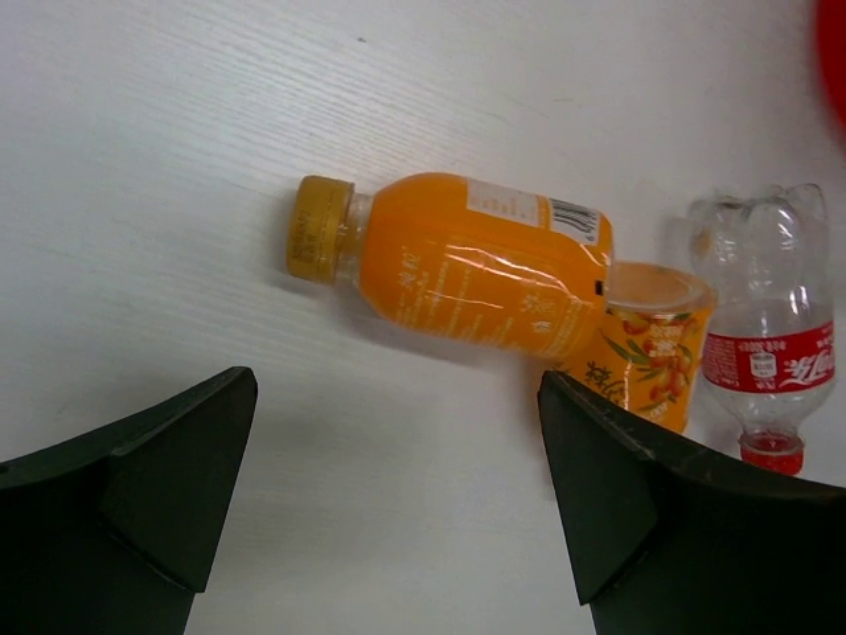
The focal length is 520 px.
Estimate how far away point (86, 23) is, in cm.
18.0
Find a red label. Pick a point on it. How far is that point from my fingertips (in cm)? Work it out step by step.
Where the fingertips would meet: at (394, 381), depth ≈ 14.9 cm
Red label: at (795, 363), depth ≈ 24.7 cm
Ahead = object depth - fingertip depth = 24.7 - 14.9 = 9.8 cm
Right of the fingertips ≈ 18.9 cm
Down from the fingertips ≈ 0.3 cm
Straight-line distance = √(ahead² + right² + down²) = √(9.8² + 18.9² + 0.3²) = 21.3 cm
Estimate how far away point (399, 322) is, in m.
0.19
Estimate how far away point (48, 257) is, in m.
0.19
